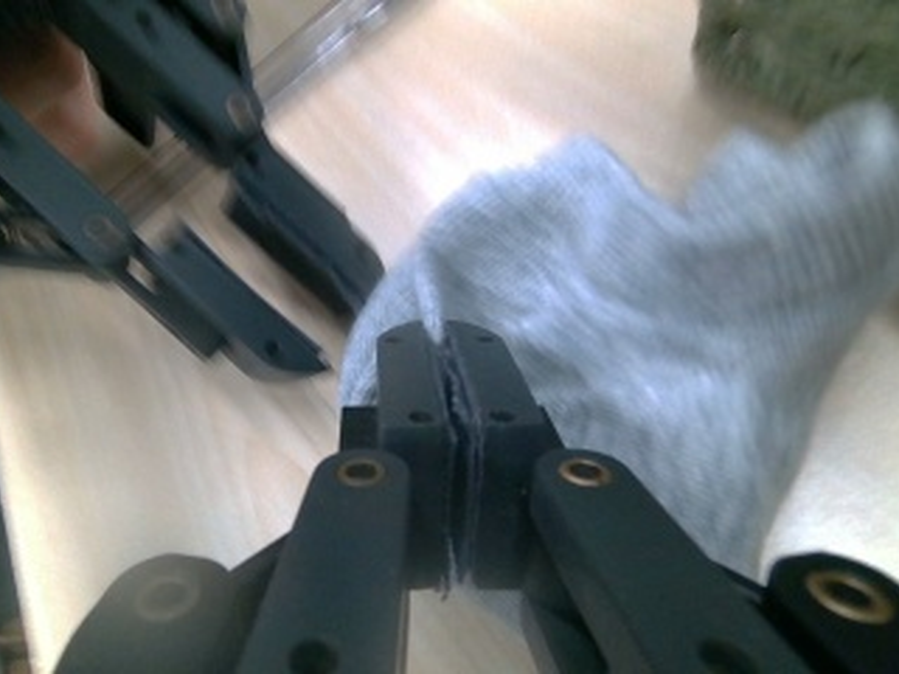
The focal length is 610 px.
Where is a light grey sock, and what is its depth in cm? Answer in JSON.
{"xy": [672, 313], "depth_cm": 9.7}
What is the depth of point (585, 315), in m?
0.102
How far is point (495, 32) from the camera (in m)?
0.166
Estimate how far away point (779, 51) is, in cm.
11.3
